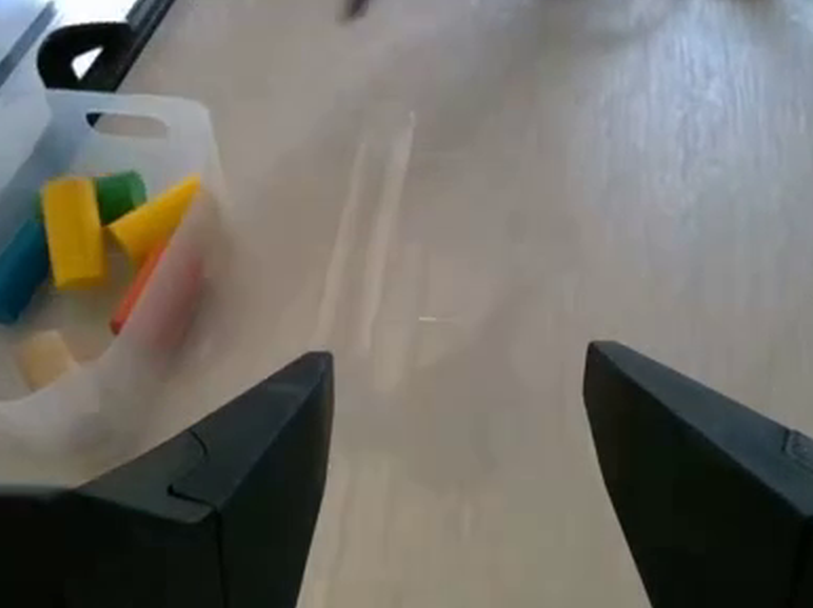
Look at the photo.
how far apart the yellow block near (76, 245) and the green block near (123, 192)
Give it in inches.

about 2 inches

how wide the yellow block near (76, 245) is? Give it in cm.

about 3 centimeters

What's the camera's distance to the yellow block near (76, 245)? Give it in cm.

about 39 centimeters

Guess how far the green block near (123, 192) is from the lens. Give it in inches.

about 16 inches

